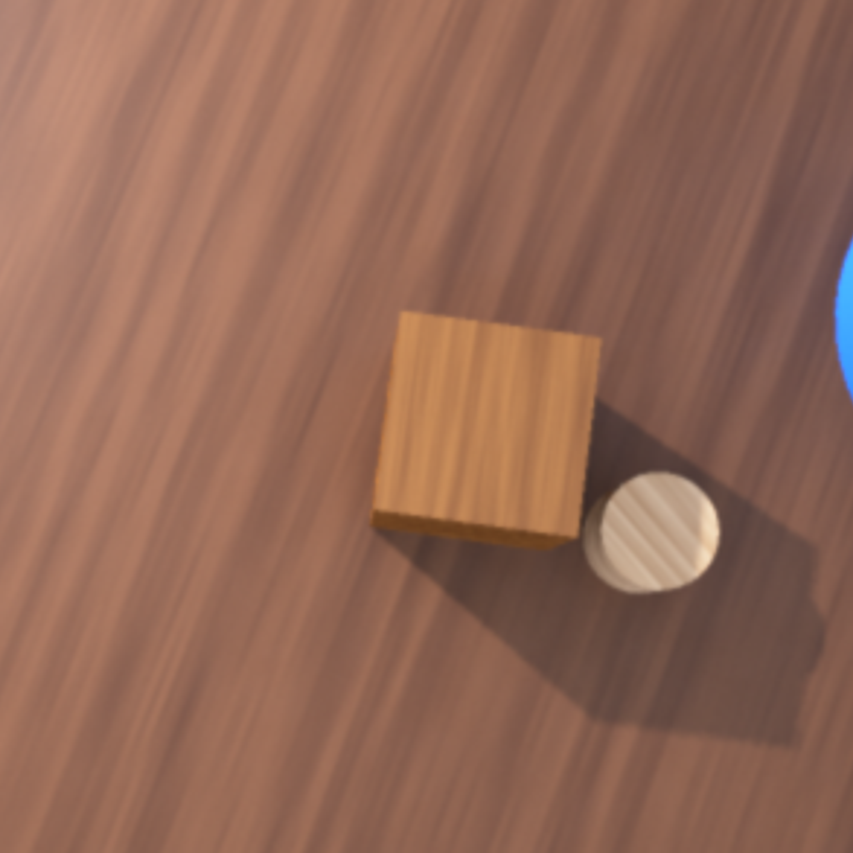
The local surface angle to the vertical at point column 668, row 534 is 90°.
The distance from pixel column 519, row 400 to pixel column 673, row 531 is 2.0 inches.
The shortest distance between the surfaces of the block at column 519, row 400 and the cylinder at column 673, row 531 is 0.3 inches.
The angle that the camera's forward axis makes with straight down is 10°.
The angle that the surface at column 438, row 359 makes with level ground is 0°.
